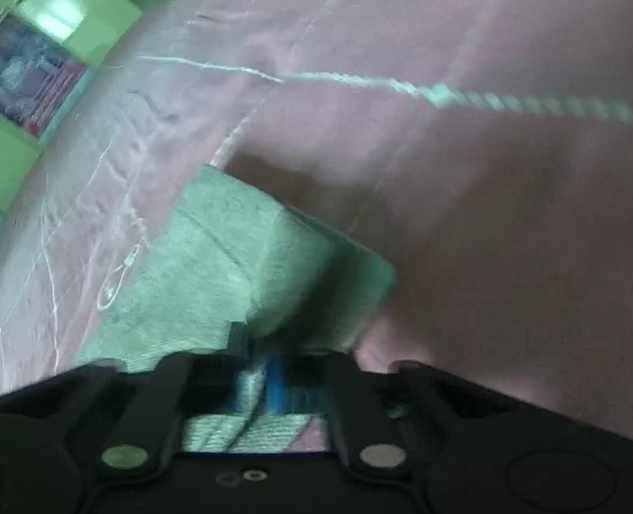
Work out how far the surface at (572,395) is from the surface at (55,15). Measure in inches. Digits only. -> 78.8
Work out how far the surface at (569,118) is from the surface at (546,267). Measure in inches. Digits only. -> 2.2
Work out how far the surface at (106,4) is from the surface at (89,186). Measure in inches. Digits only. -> 60.0
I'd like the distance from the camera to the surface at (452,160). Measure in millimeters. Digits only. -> 158
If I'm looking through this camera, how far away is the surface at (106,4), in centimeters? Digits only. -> 149.1
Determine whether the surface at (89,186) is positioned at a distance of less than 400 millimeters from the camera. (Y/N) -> N
